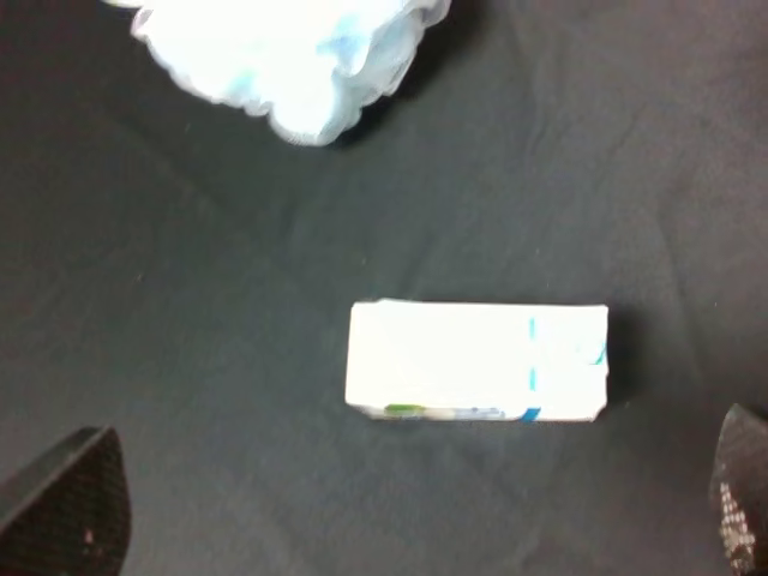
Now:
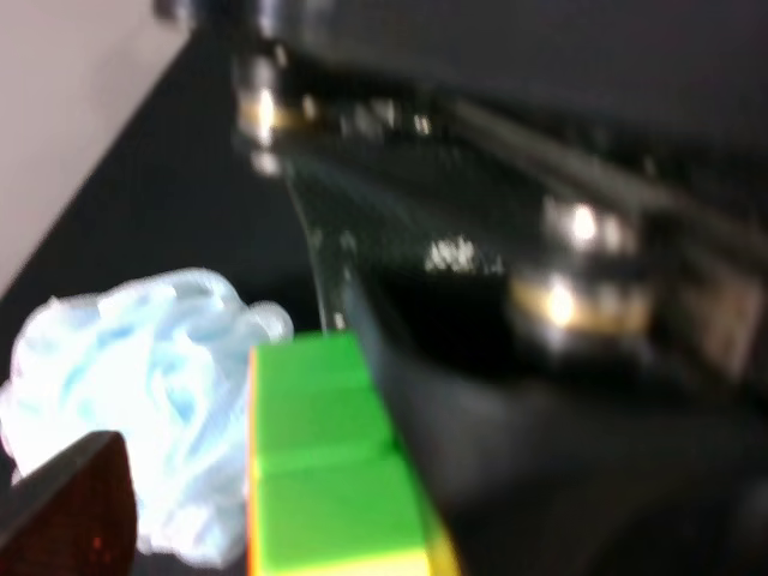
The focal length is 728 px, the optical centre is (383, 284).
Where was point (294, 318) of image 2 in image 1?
out of view
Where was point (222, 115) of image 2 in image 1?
out of view
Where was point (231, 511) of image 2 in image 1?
[341, 83]
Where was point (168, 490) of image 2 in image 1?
[303, 26]
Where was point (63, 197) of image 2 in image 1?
out of view
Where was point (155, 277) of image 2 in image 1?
out of view
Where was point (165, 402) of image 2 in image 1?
out of view
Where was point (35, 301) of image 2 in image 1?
out of view
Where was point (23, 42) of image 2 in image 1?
out of view
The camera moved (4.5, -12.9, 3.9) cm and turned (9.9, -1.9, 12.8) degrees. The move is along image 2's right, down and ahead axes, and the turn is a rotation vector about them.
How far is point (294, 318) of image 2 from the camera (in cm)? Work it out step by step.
Match in image 1: out of view, so can't triangulate
Depth by eye ≈ 39.1 cm
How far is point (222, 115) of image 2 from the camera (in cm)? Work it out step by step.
Match in image 1: out of view, so can't triangulate
Depth by eye ≈ 44.1 cm
